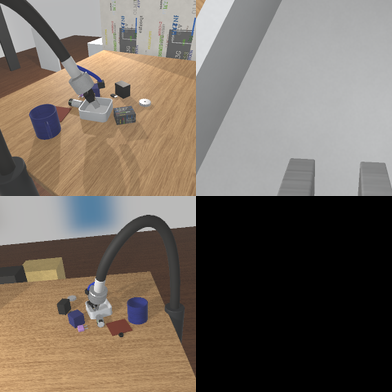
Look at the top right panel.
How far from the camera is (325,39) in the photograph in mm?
97

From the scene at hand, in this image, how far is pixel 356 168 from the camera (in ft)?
0.32

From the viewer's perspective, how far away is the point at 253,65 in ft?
0.32

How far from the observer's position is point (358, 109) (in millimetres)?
97

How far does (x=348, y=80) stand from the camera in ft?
0.32

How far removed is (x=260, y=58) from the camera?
3.87 inches

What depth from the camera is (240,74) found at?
9.2 cm
